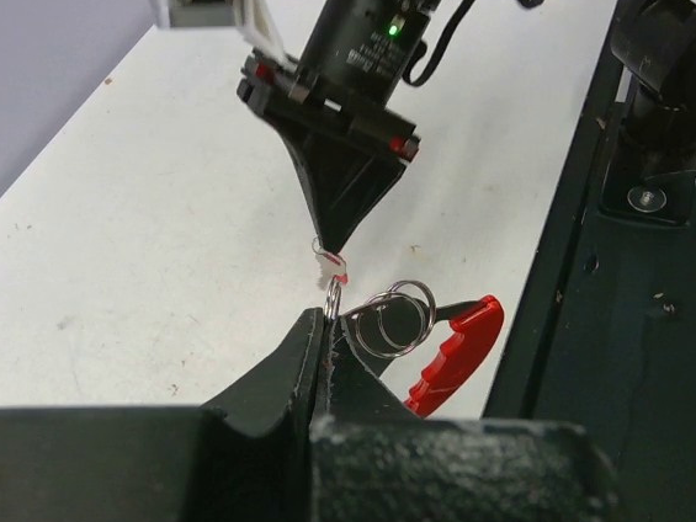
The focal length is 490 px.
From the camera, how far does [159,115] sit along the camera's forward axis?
0.685 meters

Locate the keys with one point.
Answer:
(335, 260)

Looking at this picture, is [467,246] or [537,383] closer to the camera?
[537,383]

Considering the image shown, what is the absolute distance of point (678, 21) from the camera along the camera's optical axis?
347 millimetres

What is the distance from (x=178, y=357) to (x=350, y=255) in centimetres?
19.6

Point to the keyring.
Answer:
[430, 318]

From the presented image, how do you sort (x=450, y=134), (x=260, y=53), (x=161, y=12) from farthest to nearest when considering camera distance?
(x=450, y=134), (x=260, y=53), (x=161, y=12)

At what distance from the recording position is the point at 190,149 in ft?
2.059

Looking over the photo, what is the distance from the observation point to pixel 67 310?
53.4 centimetres

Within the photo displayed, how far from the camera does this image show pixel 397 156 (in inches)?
11.21

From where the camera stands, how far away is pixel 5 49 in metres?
0.648

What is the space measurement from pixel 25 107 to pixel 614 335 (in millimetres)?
796

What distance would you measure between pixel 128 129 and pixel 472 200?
19.53 inches

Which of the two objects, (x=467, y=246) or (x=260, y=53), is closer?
(x=260, y=53)

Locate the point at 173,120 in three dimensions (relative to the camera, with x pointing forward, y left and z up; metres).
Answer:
(0.671, 0.244, 0.196)

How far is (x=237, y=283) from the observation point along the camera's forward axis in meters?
0.497

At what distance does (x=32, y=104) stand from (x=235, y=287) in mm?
477

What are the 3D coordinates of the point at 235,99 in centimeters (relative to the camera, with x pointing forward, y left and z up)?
(66.1, 15.3, 22.1)

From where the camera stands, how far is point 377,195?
0.309 meters
